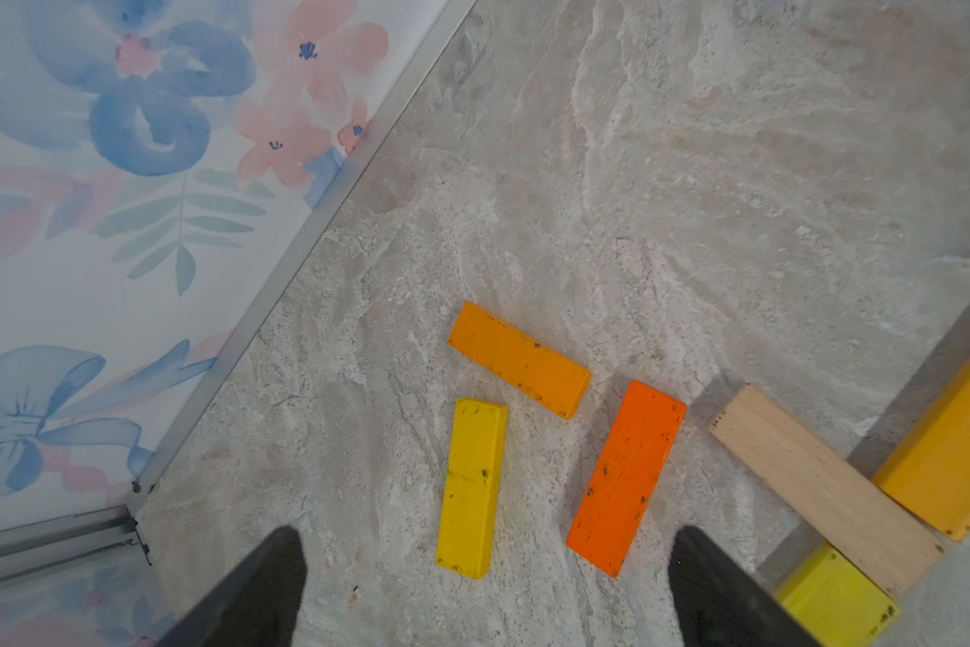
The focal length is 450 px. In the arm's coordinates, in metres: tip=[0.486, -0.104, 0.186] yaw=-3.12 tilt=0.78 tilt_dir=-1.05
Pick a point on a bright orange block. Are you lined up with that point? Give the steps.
Bright orange block: pixel (643, 434)
Spot straight below the gripper: (620, 450)
Gap right in the image ≈ 0.011 m
Gap up in the image ≈ 0.008 m
Image right, in the arm's axes = (cos(yaw), sin(yaw)) = (cos(-3.12), sin(-3.12)) = (-1.000, -0.022)
Image up, in the arm's axes = (-sin(yaw), cos(yaw)) = (0.022, -1.000)
Move = gap right · image right + gap up · image up = 0.011 · (-1.000, -0.022) + 0.008 · (0.022, -1.000) = (-0.011, -0.008) m
Target = tip + move = (0.486, -0.104) + (-0.011, -0.008) = (0.475, -0.112) m
Length of the move = √((-0.011)² + (-0.008)²) = 0.014 m
Lined up (within 0.02 m)? 0.014 < 0.02, so yes
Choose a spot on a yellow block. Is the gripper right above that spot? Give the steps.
Yellow block: pixel (469, 506)
Spot straight below the gripper: (620, 450)
Gap right in the image ≈ -0.086 m
Gap up in the image ≈ -0.033 m
Image right, in the arm's axes = (cos(yaw), sin(yaw)) = (cos(-3.12), sin(-3.12)) = (-1.000, -0.022)
Image up, in the arm's axes = (-sin(yaw), cos(yaw)) = (0.022, -1.000)
Move = gap right · image right + gap up · image up = -0.086 · (-1.000, -0.022) + (-0.033) · (0.022, -1.000) = (0.085, 0.035) m
Target = tip + move = (0.486, -0.104) + (0.085, 0.035) = (0.571, -0.069) m
Length of the move = √(0.085² + 0.035²) = 0.092 m
Lined up (within 0.02 m)? 0.092 ≥ 0.02, so no
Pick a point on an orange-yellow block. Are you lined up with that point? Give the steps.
Orange-yellow block: pixel (549, 378)
Spot straight below the gripper: (620, 450)
Gap right in the image ≈ -0.036 m
Gap up in the image ≈ 0.034 m
Image right, in the arm's axes = (cos(yaw), sin(yaw)) = (cos(-3.12), sin(-3.12)) = (-1.000, -0.022)
Image up, in the arm's axes = (-sin(yaw), cos(yaw)) = (0.022, -1.000)
Move = gap right · image right + gap up · image up = -0.036 · (-1.000, -0.022) + 0.034 · (0.022, -1.000) = (0.037, -0.033) m
Target = tip + move = (0.486, -0.104) + (0.037, -0.033) = (0.523, -0.137) m
Length of the move = √(0.037² + (-0.033)²) = 0.050 m
Lined up (within 0.02 m)? 0.050 ≥ 0.02, so no
